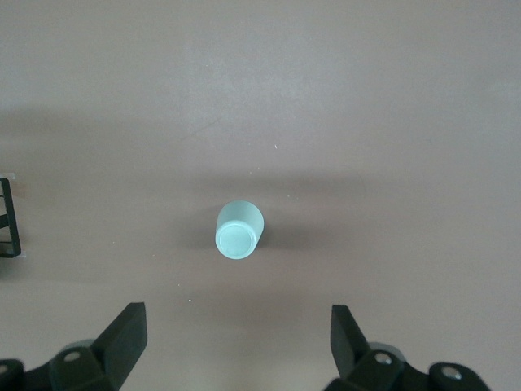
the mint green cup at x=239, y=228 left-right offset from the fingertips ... 0.017 m left
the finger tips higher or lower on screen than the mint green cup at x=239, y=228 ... lower
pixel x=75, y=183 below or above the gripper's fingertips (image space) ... above
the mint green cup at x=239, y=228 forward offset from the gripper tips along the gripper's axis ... 0.259 m
